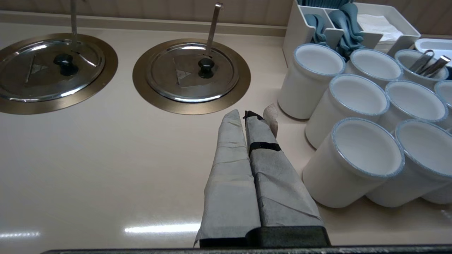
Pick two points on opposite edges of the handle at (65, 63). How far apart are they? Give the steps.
Actual size ≈ 5.6 cm
Edges: (60, 54), (71, 75)
Size in the image = √((71 − 60)² + (75 − 54)²) = 24 px
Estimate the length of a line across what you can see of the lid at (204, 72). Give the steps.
Actual size ≈ 23.1 cm
Edges: (146, 72), (237, 72)
Size in the image = 237 − 146 = 91 px
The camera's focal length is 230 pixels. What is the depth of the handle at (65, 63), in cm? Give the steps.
Depth = focal length × actual size ÷ size in the image = 230 × 5.6 ÷ 24 = 53.7 cm
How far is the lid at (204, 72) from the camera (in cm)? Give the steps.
Depth = focal length × actual size ÷ size in the image = 230 × 23.1 ÷ 91 = 58.4 cm
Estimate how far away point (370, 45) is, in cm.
53.5
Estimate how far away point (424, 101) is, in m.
0.399
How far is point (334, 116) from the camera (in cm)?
39.3
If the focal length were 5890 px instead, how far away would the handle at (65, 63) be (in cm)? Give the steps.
Depth = focal length × actual size ÷ size in the image = 5890 × 5.6 ÷ 24 = 1374.3 cm
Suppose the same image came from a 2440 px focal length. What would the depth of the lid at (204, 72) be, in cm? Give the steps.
Depth = focal length × actual size ÷ size in the image = 2440 × 23.1 ÷ 91 = 619.4 cm
